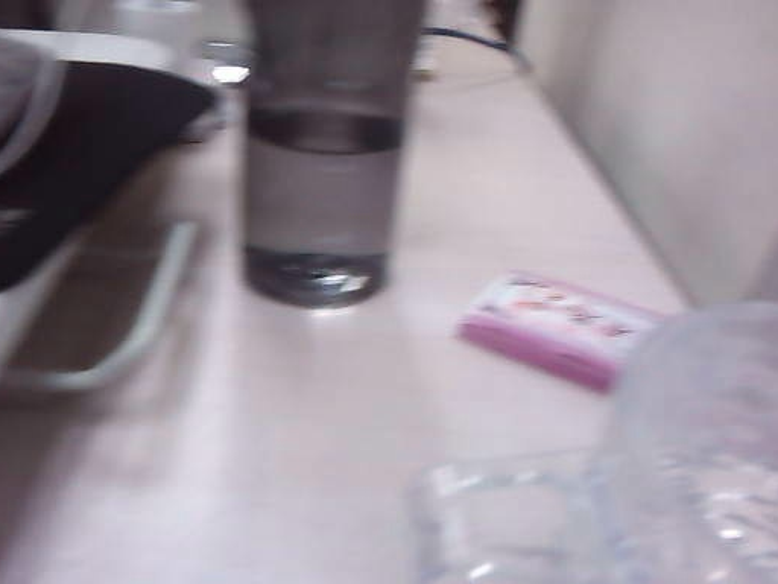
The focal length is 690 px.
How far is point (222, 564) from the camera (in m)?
0.189
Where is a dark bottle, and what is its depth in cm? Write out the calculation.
Location: (324, 168)
Endpoints: (244, 154), (402, 155)
Size in pixels = √((402 − 244)² + (155 − 154)²) = 158 px
Real size ≈ 6.2 cm
Depth = focal length × real size ÷ size in pixels = 690 × 6.2 ÷ 158 = 27.1 cm
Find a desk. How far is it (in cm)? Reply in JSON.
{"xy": [294, 504], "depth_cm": 20.7}
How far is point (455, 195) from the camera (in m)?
0.393
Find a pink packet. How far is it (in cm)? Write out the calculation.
Location: (561, 324)
Endpoints: (478, 298), (626, 352)
Size in pixels = √((626 − 478)² + (352 − 298)²) = 158 px
Real size ≈ 6.1 cm
Depth = focal length × real size ÷ size in pixels = 690 × 6.1 ÷ 158 = 26.6 cm
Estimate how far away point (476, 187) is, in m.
0.403
